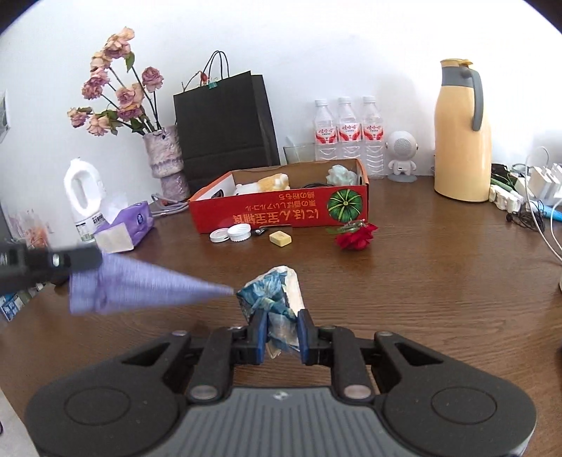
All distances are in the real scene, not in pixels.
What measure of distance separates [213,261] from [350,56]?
2.008ft

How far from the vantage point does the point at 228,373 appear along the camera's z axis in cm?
6.5

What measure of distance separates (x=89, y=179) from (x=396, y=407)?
718 millimetres

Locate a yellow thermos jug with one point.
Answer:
(462, 137)

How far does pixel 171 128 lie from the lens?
0.649 metres

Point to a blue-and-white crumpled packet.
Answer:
[278,295]

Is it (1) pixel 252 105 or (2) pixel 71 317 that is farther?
(1) pixel 252 105

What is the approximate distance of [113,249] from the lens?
481mm

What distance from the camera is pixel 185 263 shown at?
40.3cm

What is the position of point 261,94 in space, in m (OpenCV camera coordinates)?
(-0.052, -0.406, 0.578)

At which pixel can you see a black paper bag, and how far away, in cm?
(225,130), 60.4 cm

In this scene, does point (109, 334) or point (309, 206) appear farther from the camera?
point (309, 206)

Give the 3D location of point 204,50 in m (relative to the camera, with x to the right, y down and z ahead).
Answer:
(-0.232, -0.603, 0.578)

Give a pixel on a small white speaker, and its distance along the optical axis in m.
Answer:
[402, 155], 0.576 m

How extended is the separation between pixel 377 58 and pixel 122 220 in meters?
0.730

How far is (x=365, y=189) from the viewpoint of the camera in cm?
38.5

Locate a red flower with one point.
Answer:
(355, 237)

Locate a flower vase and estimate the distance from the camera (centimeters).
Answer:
(165, 158), 67.2 centimeters

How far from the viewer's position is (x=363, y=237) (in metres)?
0.334

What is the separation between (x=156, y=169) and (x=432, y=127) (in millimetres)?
804

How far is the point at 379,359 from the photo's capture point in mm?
81

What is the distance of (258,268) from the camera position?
1.170ft

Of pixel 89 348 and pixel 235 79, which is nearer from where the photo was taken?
pixel 89 348
